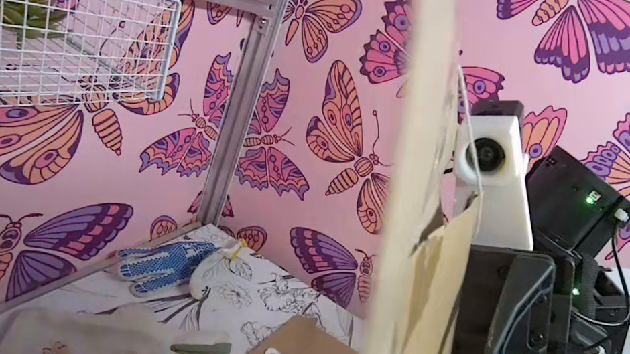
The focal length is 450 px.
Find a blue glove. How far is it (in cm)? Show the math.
Position in the image: (157, 268)
Endpoints: (120, 274), (201, 262)
Apparent span = sqrt((201 - 120)^2 + (274 - 262)^2) = 82 px
Real span ≈ 12.7 cm
Distance = focal length * real span / apparent span = 450 * 12.7 / 82 = 69.7 cm
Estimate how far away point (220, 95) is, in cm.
80.6
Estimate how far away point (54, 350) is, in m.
0.528
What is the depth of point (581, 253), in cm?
33.6
